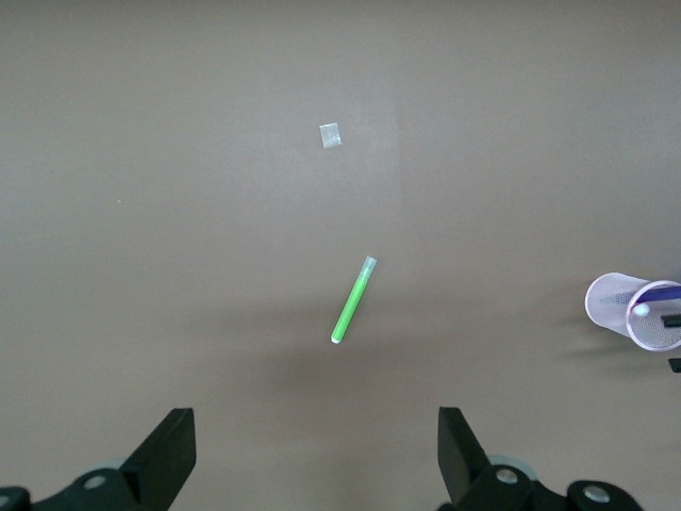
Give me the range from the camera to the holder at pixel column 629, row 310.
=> Maybe 50.6 centimetres.
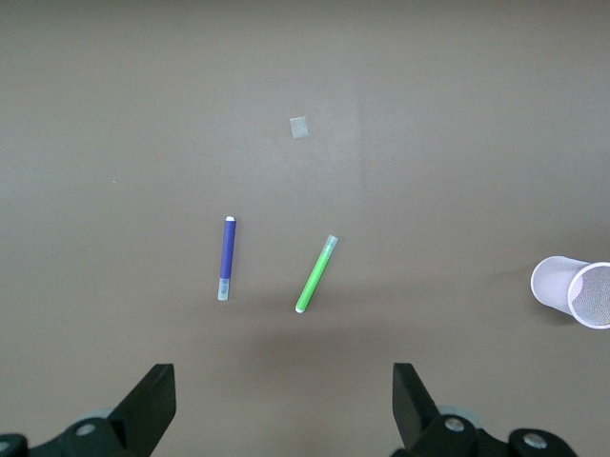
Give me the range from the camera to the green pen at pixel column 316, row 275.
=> Maybe 57.5 centimetres.
